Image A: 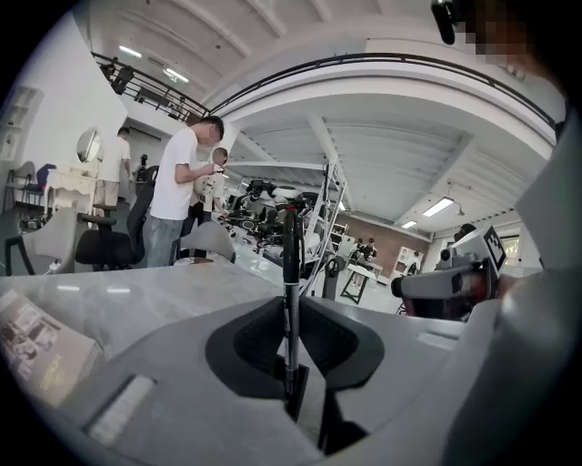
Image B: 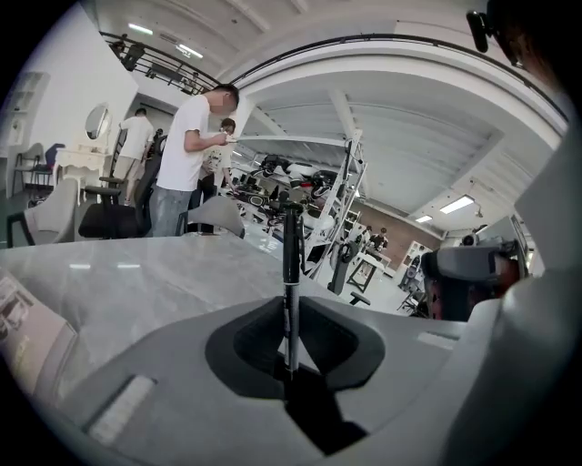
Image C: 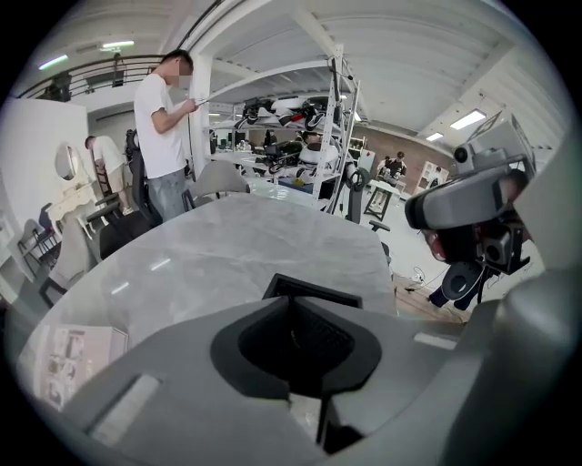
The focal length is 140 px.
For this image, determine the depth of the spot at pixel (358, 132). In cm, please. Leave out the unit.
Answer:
433
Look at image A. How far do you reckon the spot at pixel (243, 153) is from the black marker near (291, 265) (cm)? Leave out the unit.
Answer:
483
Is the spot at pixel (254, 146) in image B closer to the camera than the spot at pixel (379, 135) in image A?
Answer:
no
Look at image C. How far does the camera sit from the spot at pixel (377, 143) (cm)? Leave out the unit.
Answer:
413
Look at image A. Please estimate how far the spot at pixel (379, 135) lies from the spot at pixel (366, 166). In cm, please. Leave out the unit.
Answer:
103
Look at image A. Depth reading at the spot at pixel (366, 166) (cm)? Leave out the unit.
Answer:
256
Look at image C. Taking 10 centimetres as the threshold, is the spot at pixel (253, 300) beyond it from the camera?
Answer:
yes
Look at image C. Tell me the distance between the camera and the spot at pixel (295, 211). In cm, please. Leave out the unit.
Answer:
52
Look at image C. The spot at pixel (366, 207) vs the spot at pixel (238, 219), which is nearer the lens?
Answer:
spot at pixel (238, 219)
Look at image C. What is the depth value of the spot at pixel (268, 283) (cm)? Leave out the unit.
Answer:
26
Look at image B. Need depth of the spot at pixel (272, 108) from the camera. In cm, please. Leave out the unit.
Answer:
236
